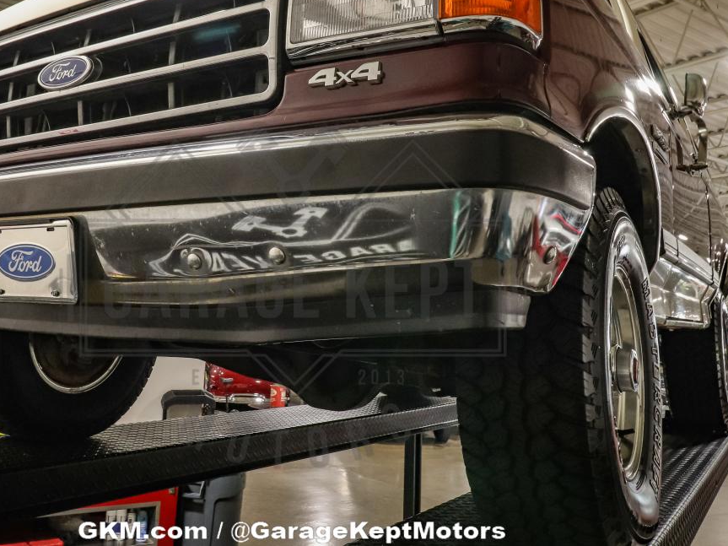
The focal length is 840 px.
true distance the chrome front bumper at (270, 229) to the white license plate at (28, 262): 0.7 m.
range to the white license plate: 2.2 m.
